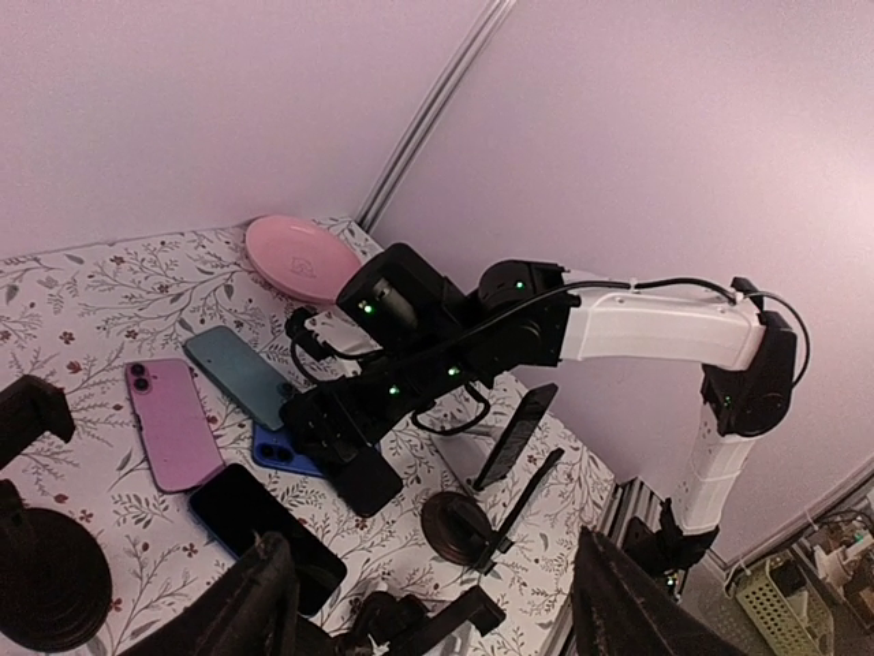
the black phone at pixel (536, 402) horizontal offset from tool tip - right: 11 centimeters
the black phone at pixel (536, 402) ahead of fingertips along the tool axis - 35 centimeters
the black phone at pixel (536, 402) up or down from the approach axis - down
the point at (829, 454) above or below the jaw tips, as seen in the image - above
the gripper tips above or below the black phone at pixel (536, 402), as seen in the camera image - below
